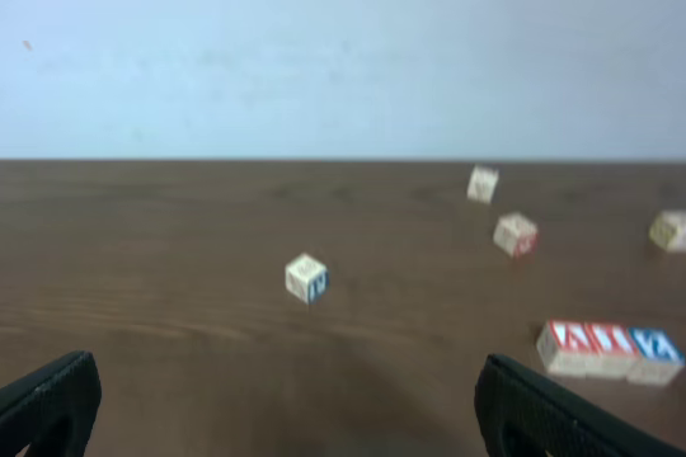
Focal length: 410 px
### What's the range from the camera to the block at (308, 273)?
Approximately 41 centimeters.

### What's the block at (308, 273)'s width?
Approximately 5 centimeters.

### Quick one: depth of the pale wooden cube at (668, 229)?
Approximately 46 centimeters.

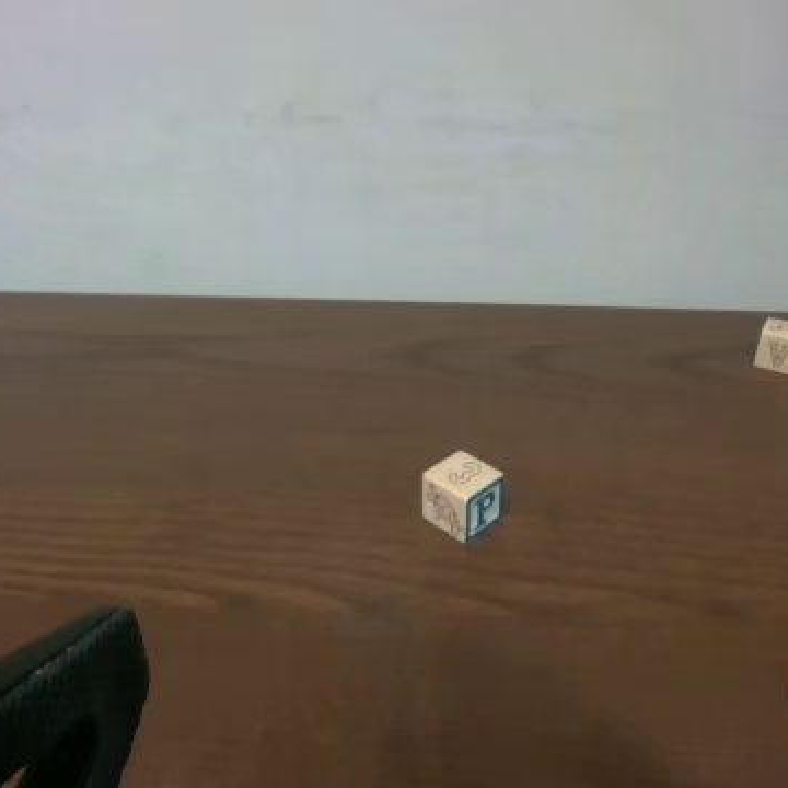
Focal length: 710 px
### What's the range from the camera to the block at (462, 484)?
Approximately 35 centimeters.

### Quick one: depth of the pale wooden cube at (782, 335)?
Approximately 51 centimeters.

